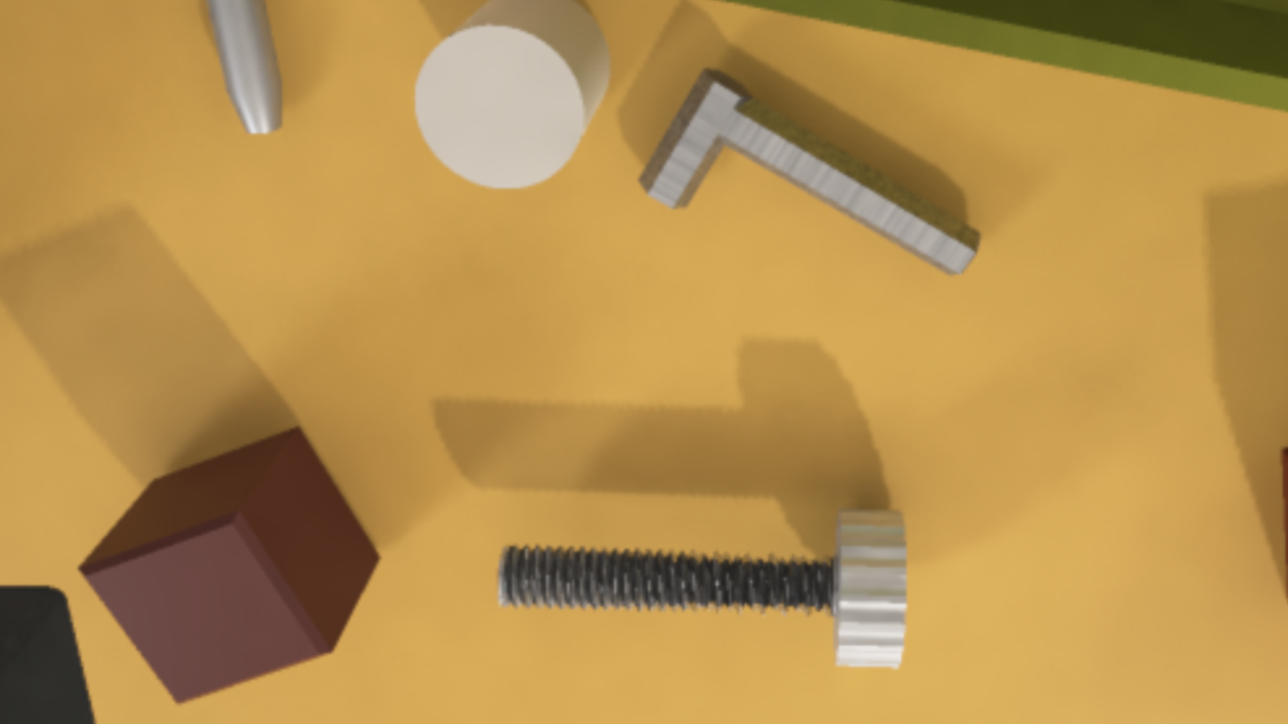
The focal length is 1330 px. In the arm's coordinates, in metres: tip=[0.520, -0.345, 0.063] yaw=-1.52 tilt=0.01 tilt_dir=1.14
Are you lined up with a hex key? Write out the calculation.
Hex key: at (803, 165)
Going straight down, the gripper lands at: (787, 167)
Offset right in the image ≈ 0.003 m
Offset up in the image ≈ 0.000 m
Image right, in the arm's axes = (cos(yaw), sin(yaw)) = (cos(-1.52), sin(-1.52)) = (0.051, -0.999)
Image up, in the arm's axes = (-sin(yaw), cos(yaw)) = (0.999, 0.051)
Move = offset right * image right + offset up * image up = 0.003 * (0.051, -0.999) + 0.000 * (0.999, 0.051) = (0.000, -0.003) m
Target = tip + move = (0.520, -0.345) + (0.000, -0.003) = (0.520, -0.348) m
Length of the move = sqrt(0.000^2 + (-0.003)^2) = 0.003 m
Lined up (within 0.02 m)? 0.003 < 0.02, so yes
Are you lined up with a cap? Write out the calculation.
Cap: at (513, 87)
Going straight down, the gripper lands at: (787, 167)
Offset right in the image ≈ -0.040 m
Offset up in the image ≈ 0.018 m
Image right, in the arm's axes = (cos(yaw), sin(yaw)) = (cos(-1.52), sin(-1.52)) = (0.051, -0.999)
Image up, in the arm's axes = (-sin(yaw), cos(yaw)) = (0.999, 0.051)
Move = offset right * image right + offset up * image up = -0.040 * (0.051, -0.999) + 0.018 * (0.999, 0.051) = (0.016, 0.041) m
Target = tip + move = (0.520, -0.345) + (0.016, 0.041) = (0.536, -0.304) m
Length of the move = sqrt(0.016^2 + 0.041^2) = 0.044 m
Lined up (within 0.02 m)? 0.044 >= 0.02, so no
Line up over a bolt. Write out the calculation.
Bolt: at (685, 581)
Going straight down, the gripper lands at: (787, 167)
Offset right in the image ≈ -0.016 m
Offset up in the image ≈ -0.077 m
Image right, in the arm's axes = (cos(yaw), sin(yaw)) = (cos(-1.52), sin(-1.52)) = (0.051, -0.999)
Image up, in the arm's axes = (-sin(yaw), cos(yaw)) = (0.999, 0.051)
Move = offset right * image right + offset up * image up = -0.016 * (0.051, -0.999) + (-0.077) * (0.999, 0.051) = (-0.078, 0.012) m
Target = tip + move = (0.520, -0.345) + (-0.078, 0.012) = (0.442, -0.333) m
Length of the move = sqrt((-0.078)^2 + 0.012^2) = 0.079 m
Lined up before the move (within 0.02 m)? 0.079 >= 0.02, so no
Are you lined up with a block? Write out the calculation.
Block: at (233, 565)
Going straight down, the gripper lands at: (787, 167)
Offset right in the image ≈ -0.092 m
Offset up in the image ≈ -0.066 m
Image right, in the arm's axes = (cos(yaw), sin(yaw)) = (cos(-1.52), sin(-1.52)) = (0.051, -0.999)
Image up, in the arm's axes = (-sin(yaw), cos(yaw)) = (0.999, 0.051)
Move = offset right * image right + offset up * image up = -0.092 * (0.051, -0.999) + (-0.066) * (0.999, 0.051) = (-0.071, 0.089) m
Target = tip + move = (0.520, -0.345) + (-0.071, 0.089) = (0.449, -0.256) m
Length of the move = sqrt((-0.071)^2 + 0.089^2) = 0.114 m
Lined up (within 0.02 m)? 0.114 >= 0.02, so no
